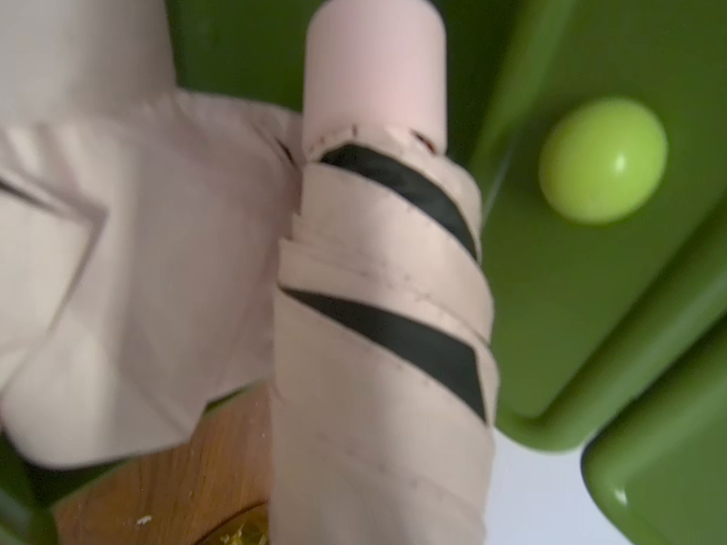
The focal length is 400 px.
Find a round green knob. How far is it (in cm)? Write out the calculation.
Location: (605, 148)
Endpoints: (577, 108), (630, 214)
Size in the image = √((630 − 577)² + (214 − 108)²) = 119 px
Actual size ≈ 2.3 cm
Depth = focal length × actual size / size in the image = 400 × 2.3 / 119 = 7.7 cm
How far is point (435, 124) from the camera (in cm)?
6.9
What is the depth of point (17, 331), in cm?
6.5
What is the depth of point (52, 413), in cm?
7.4
